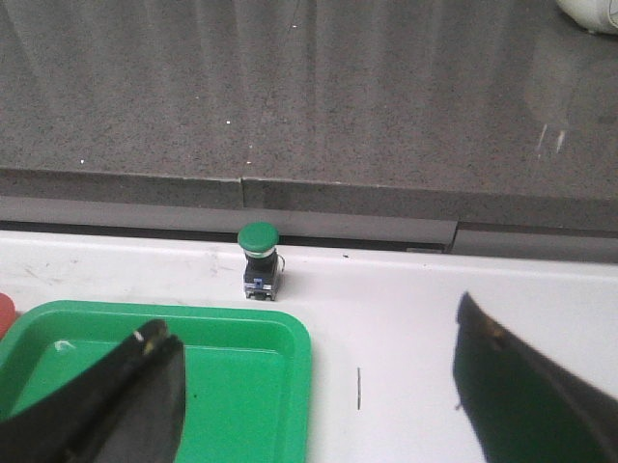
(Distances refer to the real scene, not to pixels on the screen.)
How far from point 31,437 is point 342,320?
15.69 inches

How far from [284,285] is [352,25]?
500 millimetres

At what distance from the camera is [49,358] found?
0.42 m

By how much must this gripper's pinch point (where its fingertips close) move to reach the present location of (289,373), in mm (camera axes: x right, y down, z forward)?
(-17, 95, 277)

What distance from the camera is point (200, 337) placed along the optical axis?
426 millimetres

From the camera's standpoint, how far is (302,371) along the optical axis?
38.3 cm

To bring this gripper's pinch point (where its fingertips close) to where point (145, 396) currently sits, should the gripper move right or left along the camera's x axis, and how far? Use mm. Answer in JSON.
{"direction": "left", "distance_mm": 35}

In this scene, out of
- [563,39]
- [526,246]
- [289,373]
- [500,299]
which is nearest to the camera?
[289,373]

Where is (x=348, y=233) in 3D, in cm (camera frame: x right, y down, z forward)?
(4.7, 1.5, 52.8)

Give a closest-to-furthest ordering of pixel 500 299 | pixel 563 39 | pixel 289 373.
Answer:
pixel 289 373 → pixel 500 299 → pixel 563 39

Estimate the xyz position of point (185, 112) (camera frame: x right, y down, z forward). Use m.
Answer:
(-0.143, -0.129, 0.567)

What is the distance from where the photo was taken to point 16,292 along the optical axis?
1.572 feet

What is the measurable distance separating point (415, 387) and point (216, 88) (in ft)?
1.41

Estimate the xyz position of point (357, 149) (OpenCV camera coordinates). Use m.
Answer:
(0.056, -0.077, 0.510)

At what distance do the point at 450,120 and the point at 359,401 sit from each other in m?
0.34

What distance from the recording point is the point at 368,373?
16.27 inches

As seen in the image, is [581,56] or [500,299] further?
[581,56]

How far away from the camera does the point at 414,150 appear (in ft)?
1.67

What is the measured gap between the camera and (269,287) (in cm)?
45.8

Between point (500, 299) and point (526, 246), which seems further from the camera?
point (526, 246)

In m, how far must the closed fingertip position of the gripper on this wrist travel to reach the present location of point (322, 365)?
0.32

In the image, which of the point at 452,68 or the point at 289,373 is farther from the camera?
the point at 452,68

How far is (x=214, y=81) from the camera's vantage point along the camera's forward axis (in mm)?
630

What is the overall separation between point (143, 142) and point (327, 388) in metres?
0.32

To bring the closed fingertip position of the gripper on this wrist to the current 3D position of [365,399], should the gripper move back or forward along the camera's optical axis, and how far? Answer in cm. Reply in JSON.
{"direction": "forward", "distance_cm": 27.9}

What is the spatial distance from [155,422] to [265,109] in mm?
506

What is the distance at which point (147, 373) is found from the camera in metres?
0.10
